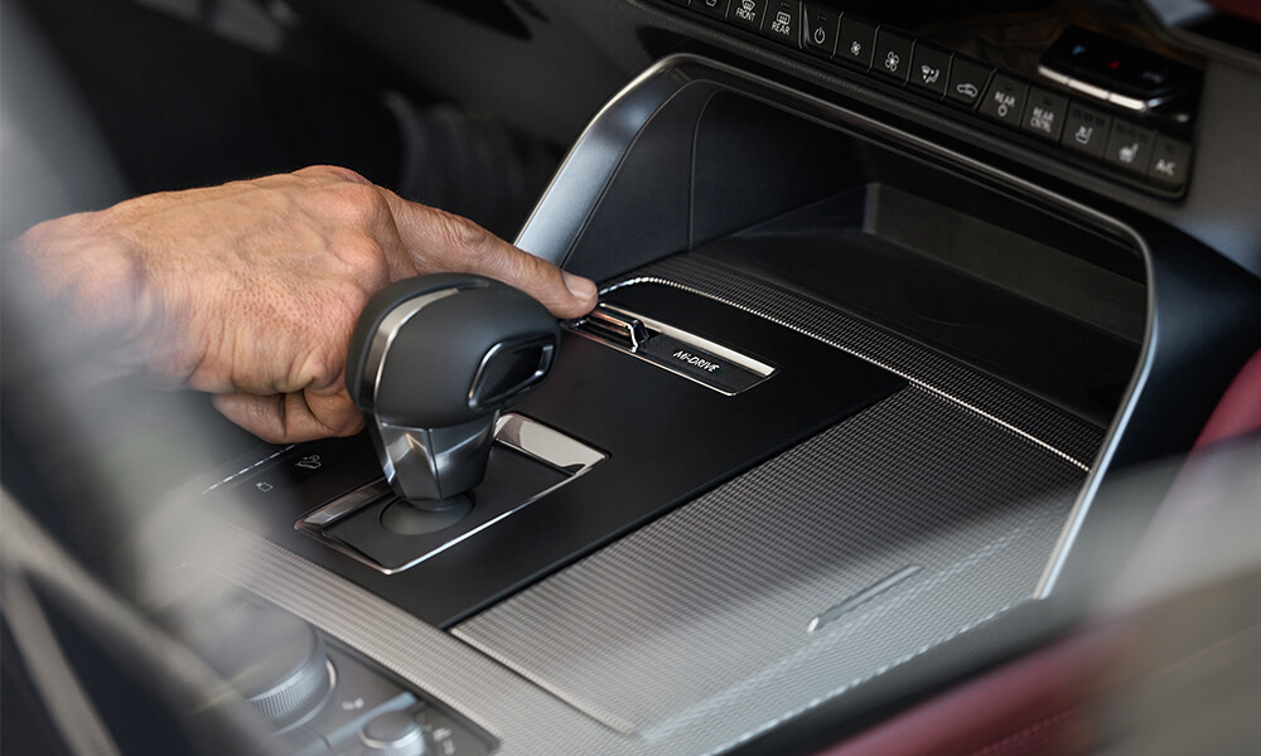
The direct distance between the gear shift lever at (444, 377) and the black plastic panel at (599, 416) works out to 13.0 cm.
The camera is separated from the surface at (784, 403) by 83.6 cm.
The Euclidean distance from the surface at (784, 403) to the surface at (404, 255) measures 18.9 cm.
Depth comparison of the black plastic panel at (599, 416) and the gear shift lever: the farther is the black plastic panel.
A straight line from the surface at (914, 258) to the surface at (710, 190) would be 11.3 cm long.
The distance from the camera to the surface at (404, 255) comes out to 85.6 cm.
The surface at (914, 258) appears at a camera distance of 96.9 cm.
